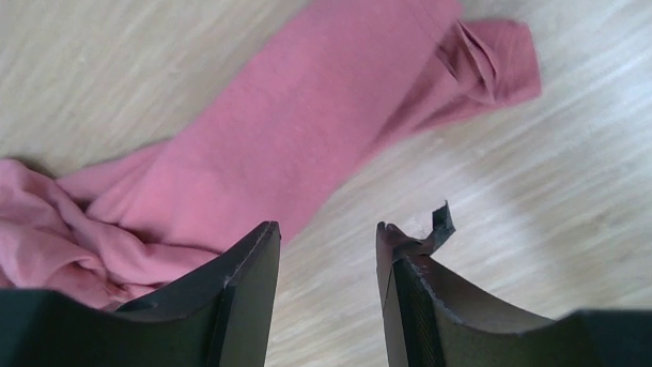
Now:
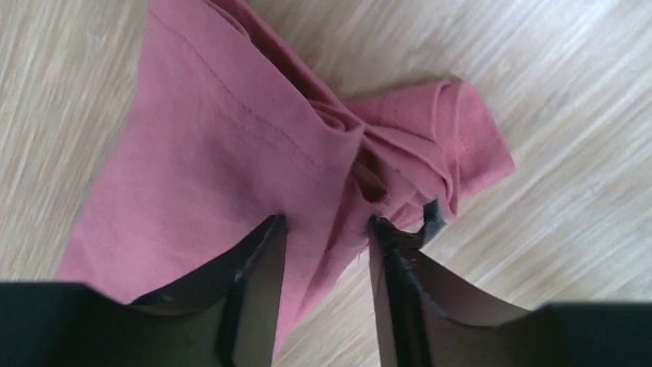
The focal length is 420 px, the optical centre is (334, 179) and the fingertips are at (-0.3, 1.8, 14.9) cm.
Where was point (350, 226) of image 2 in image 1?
[435, 90]
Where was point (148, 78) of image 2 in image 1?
out of view
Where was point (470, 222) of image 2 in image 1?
[501, 132]
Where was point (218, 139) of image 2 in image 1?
[378, 5]
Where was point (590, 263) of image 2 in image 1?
[575, 189]
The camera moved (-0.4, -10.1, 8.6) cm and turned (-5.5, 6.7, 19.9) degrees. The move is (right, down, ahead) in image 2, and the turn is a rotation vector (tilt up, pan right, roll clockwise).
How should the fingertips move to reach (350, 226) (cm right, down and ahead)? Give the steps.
Same point in image 1: (435, 90)
Lens distortion: small
Corrected for the turn = (435, 90) rotated by (5.5, -6.7, -19.9) degrees = (344, 28)
Parallax in y = 28 − 226 = -198 px
Pixels from centre = 28 − 179 = -151 px
Depth = (focal length × move down − pixels from centre × move ahead) ÷ parallax = (420 × (-10.1) − (-151) × 8.6) ÷ (-198) = (-4242 − (-1298.6)) ÷ (-198) = -2943.4 ÷ (-198) = 14.9 cm
Right of the camera = (x − centre x) × depth ÷ focal length = (350 − 334) × 14.9 ÷ 420 = 0.6 cm
Down from the camera = (y − centre y) × depth ÷ focal length = (226 − 179) × 14.9 ÷ 420 = 1.7 cm
From the fingertips = (right, down, depth) − fingertips = (0.6, 1.7, 14.9) − (-0.3, 1.8, 14.9) = (0.9, -0.1, 0.0) cm
Would closing now pinch that exact spot? yes
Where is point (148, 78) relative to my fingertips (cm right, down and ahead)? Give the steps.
Same point in image 1: out of view, so can't triangulate
Depth by eye ≈ 14.1 cm
Right of the camera = (x − centre x) × depth ÷ focal length = (148 − 334) × 14.1 ÷ 420 = -6.2 cm
Down from the camera = (y − centre y) × depth ÷ focal length = (78 − 179) × 14.1 ÷ 420 = -3.4 cm
From the fingertips = (right, down, depth) − fingertips = (-6.2, -3.4, 14.1) − (-0.3, 1.8, 14.9) = (-5.9, -5.2, -0.8) cm
Would closing now pinch that exact spot? no
